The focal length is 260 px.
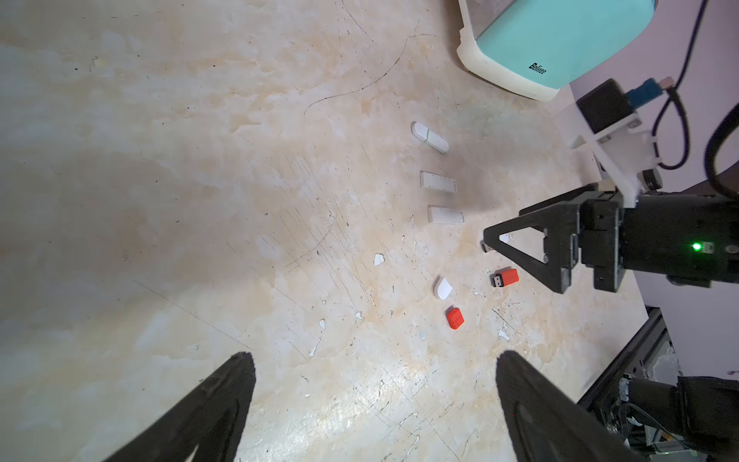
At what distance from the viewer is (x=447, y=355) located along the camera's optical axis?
0.28 metres

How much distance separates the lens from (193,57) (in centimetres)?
21.9

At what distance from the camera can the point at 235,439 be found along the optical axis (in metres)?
0.09

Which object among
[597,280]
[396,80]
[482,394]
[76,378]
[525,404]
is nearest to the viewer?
[525,404]

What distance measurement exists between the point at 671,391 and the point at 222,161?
0.67 meters

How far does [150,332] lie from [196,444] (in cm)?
13.8

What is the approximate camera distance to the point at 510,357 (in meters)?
0.09

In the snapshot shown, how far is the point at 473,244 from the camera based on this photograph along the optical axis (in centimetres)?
34.6

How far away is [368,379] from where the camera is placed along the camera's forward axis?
236mm

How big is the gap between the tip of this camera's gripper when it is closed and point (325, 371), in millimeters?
147

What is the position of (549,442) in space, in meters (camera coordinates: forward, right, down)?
(0.071, 0.049, 0.057)

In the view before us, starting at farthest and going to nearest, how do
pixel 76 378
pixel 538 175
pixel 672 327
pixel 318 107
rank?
pixel 672 327
pixel 538 175
pixel 318 107
pixel 76 378

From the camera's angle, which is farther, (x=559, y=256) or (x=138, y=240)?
(x=559, y=256)

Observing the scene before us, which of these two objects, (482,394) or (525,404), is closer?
(525,404)

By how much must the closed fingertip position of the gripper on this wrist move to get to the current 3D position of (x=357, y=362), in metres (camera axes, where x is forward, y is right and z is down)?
(0.139, -0.013, 0.069)

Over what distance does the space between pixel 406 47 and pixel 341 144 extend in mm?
193

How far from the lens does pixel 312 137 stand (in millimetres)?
259

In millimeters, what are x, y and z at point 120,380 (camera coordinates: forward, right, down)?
(158, -155, 91)

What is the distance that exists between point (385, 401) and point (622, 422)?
440 millimetres

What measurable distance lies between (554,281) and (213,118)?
0.31m

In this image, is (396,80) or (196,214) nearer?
(196,214)

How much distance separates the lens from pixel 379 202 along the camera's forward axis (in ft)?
0.93

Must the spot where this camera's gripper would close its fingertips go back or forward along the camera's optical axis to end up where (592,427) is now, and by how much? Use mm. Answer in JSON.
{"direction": "back", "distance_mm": 35}

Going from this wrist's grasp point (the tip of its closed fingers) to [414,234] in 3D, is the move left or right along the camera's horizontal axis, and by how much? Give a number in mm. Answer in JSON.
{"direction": "right", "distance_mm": 49}

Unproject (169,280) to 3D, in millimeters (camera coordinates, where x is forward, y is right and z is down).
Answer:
(180, -142, 38)

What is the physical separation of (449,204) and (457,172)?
51 mm

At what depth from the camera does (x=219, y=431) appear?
0.08m
